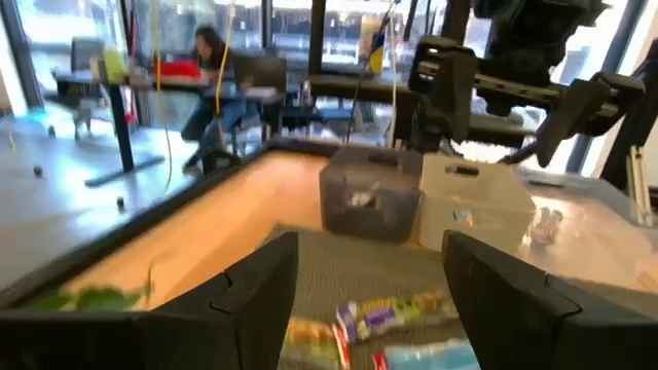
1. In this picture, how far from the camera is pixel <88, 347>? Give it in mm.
The depth is 37 millimeters.
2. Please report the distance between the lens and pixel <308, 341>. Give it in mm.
Roughly 267 millimeters from the viewpoint.
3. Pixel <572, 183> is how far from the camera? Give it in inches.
Estimated at 27.0 inches.
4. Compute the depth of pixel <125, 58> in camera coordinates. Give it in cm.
It's about 213.6 centimeters away.
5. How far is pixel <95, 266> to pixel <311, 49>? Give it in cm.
I'd say 95.9 centimeters.
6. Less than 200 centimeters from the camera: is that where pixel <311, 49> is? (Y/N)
Y
